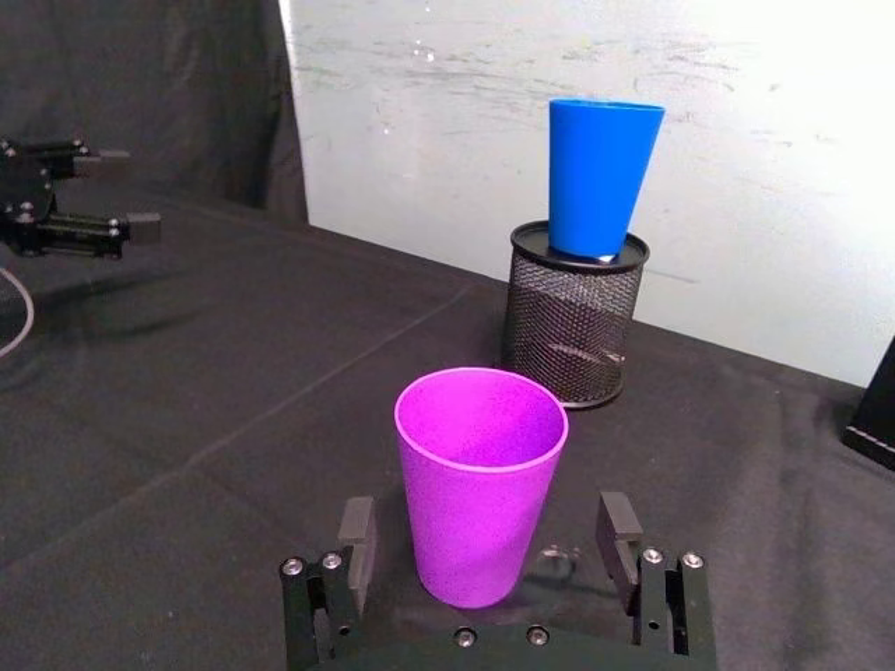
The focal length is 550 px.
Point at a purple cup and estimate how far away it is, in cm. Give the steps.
Pixel: (483, 432)
Edge pixels: (473, 368), (507, 595)
Span in pixels = sqrt((507 - 473)^2 + (595 - 368)^2) = 230 px
Real span ≈ 9.4 cm
Depth = focal length * real span / span in pixels = 550 * 9.4 / 230 = 22.5 cm
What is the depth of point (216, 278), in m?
0.510
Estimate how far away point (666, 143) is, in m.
0.658
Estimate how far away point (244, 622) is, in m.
0.213
